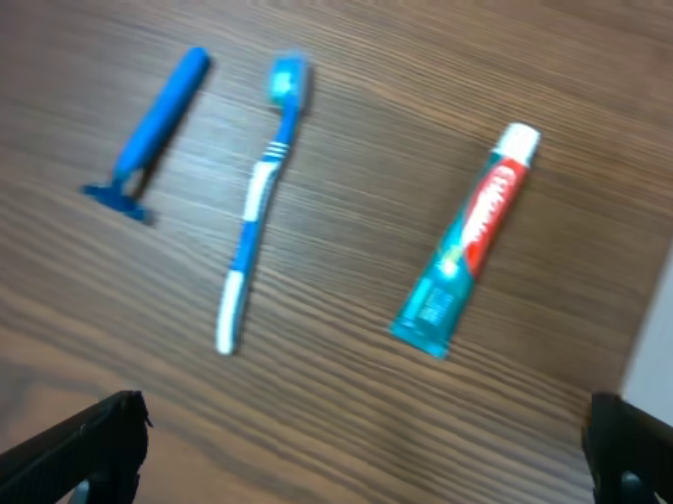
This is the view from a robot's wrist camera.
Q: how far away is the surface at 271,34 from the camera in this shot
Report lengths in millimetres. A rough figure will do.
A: approx. 294 millimetres
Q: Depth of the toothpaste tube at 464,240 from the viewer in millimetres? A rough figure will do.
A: approx. 256 millimetres
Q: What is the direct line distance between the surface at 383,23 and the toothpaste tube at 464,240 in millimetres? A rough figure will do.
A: approx. 150 millimetres
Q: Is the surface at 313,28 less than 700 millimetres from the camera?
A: yes
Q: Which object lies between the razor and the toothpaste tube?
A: The toothbrush
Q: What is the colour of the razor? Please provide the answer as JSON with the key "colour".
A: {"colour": "blue"}
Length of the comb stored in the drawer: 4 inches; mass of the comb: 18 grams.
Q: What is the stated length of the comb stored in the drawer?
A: 4 inches
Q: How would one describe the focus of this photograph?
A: The photograph is somewhat soft and blurry, although the main objects remain recognisable.
